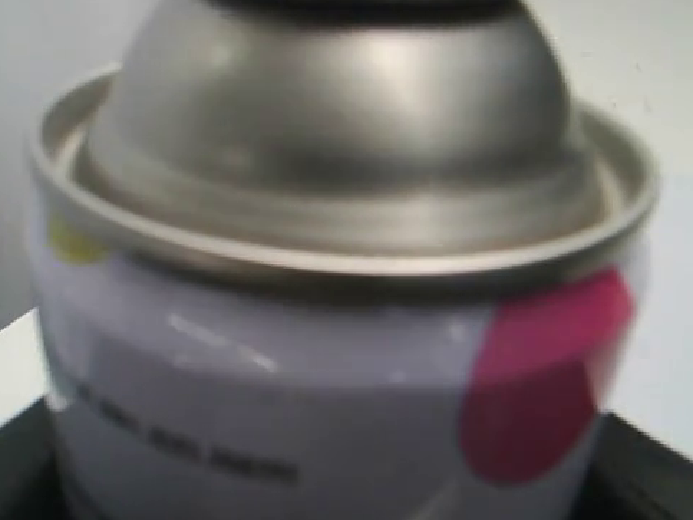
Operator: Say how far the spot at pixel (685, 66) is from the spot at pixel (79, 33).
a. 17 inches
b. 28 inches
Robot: a. 17 inches
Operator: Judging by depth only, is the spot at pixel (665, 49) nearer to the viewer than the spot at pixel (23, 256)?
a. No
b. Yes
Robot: b. Yes
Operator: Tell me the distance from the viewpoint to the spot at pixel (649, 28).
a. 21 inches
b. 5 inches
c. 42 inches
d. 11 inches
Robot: a. 21 inches
